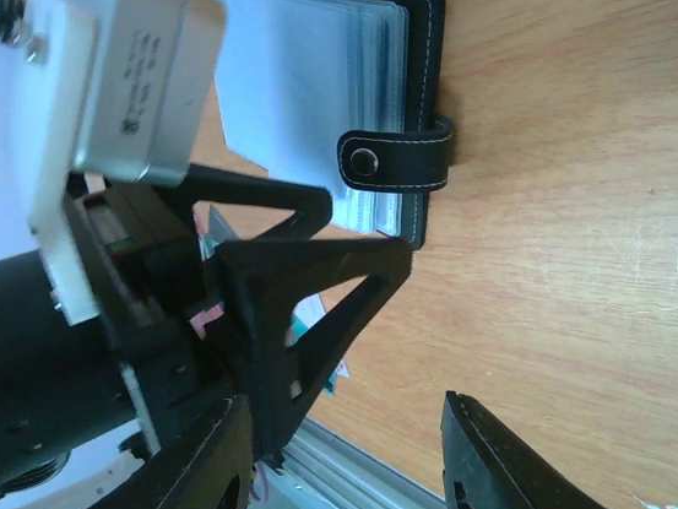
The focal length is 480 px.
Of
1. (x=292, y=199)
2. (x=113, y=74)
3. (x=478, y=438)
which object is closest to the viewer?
(x=478, y=438)

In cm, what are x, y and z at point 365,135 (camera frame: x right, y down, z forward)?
(0.9, -4.0, 16.2)

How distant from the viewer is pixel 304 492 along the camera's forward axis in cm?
50.6

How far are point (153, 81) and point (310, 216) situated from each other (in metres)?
0.109

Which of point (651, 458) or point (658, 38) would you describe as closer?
point (658, 38)

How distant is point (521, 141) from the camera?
154 millimetres

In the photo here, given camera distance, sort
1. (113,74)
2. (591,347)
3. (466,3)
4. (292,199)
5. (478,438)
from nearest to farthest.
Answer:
(478,438)
(113,74)
(466,3)
(591,347)
(292,199)

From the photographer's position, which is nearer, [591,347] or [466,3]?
[466,3]

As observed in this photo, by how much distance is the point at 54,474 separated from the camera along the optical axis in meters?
0.143

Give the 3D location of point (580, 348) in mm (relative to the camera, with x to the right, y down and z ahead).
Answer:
(87, 34, 172)

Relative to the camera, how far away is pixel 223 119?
0.916ft

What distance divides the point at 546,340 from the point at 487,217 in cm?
5.2

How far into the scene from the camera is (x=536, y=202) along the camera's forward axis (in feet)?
0.525

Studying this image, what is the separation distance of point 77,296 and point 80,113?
0.149 feet

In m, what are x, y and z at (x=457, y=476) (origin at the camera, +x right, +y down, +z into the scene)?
(0.021, 0.040, 0.087)

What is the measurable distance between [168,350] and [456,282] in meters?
0.134

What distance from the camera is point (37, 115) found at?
0.097m

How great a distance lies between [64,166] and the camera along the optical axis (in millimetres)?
101

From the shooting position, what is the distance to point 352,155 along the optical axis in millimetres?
166

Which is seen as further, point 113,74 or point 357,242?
point 357,242

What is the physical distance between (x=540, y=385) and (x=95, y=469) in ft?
1.394

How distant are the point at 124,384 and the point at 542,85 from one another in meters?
0.145

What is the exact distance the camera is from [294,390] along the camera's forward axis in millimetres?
145
